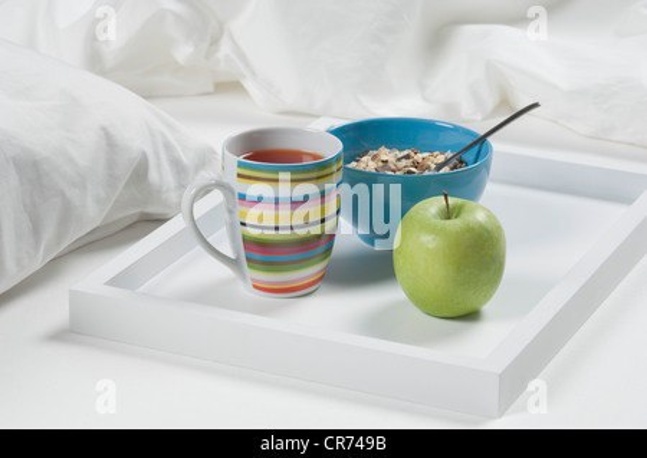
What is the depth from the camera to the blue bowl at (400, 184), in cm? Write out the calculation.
Edges: (342, 182), (486, 182)
True size parallel to the image plane ≈ 10.7 cm
Apparent size = 486 − 342 = 144 px
Focal length ≈ 1820 px
Distance from the camera = focal length × true size / apparent size = 1820 × 10.7 / 144 = 135.2 cm
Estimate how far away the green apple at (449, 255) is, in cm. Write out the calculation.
Edges: (446, 192), (446, 318)
True size parallel to the image plane ≈ 8.6 cm
Apparent size = 318 − 192 = 126 px
Distance from the camera = focal length × true size / apparent size = 1820 × 8.6 / 126 = 124.2 cm
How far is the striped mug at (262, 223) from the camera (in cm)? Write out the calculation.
Edges: (265, 127), (265, 295)
True size parallel to the image plane ≈ 11.7 cm
Apparent size = 295 − 127 = 168 px
Distance from the camera = focal length × true size / apparent size = 1820 × 11.7 / 168 = 126.8 cm
